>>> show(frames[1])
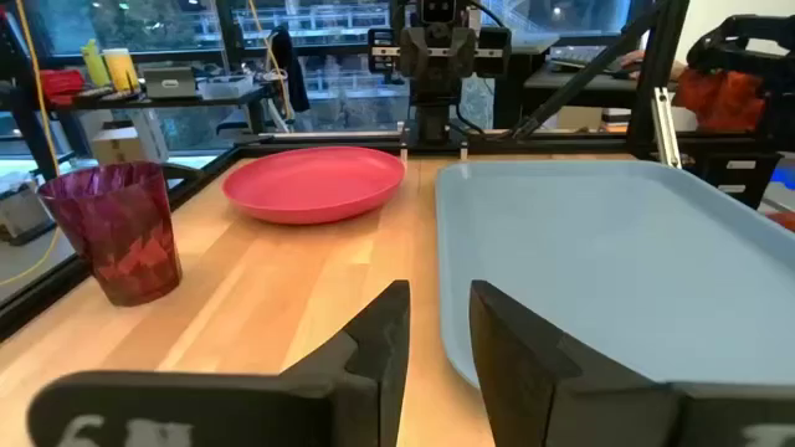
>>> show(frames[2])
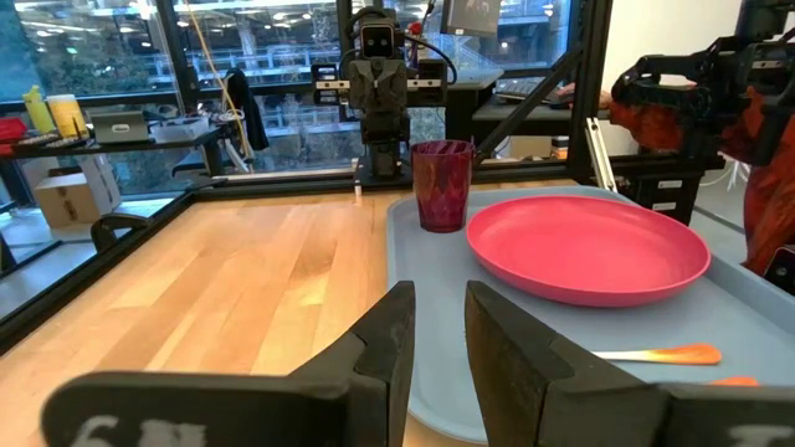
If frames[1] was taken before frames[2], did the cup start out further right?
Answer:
No
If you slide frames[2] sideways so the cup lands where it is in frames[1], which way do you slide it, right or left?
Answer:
Left
